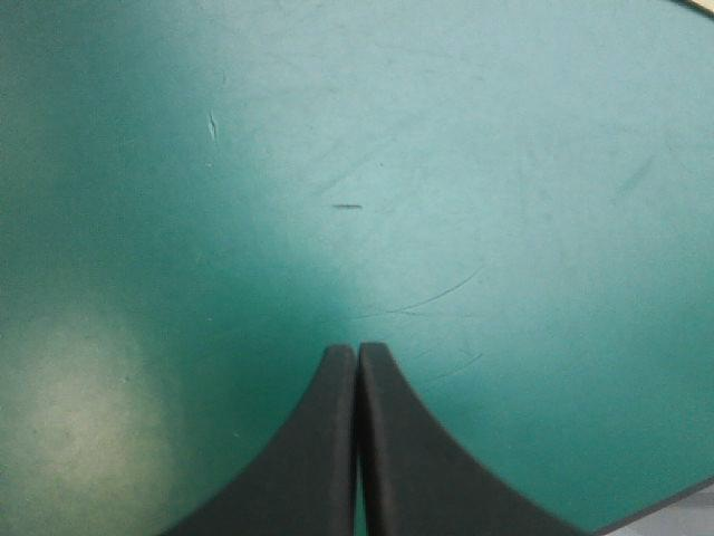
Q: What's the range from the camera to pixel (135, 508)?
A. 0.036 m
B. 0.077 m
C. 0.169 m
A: C
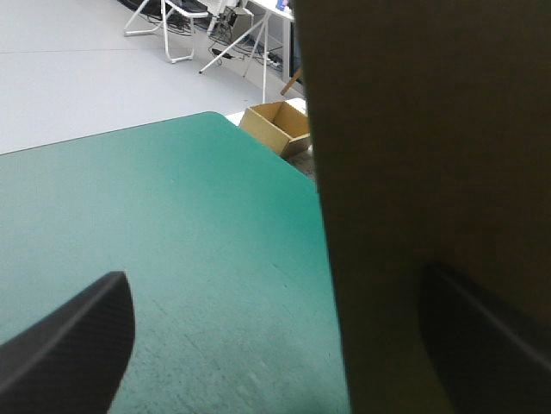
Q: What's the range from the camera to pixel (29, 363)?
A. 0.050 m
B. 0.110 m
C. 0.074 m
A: C
